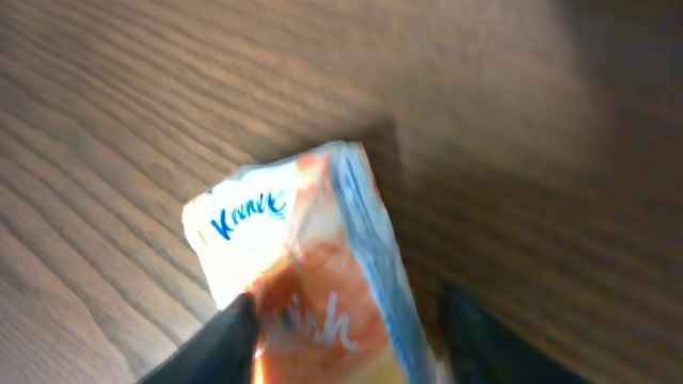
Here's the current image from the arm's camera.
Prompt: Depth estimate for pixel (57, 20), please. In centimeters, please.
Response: 15.1 cm

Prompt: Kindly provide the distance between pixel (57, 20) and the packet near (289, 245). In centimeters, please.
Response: 15.7 cm

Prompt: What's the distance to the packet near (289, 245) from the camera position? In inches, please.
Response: 3.3 in

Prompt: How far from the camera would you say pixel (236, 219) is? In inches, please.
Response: 3.5 in

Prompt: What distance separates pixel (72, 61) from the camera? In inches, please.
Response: 5.8 in

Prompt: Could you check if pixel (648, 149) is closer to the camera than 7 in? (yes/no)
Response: yes

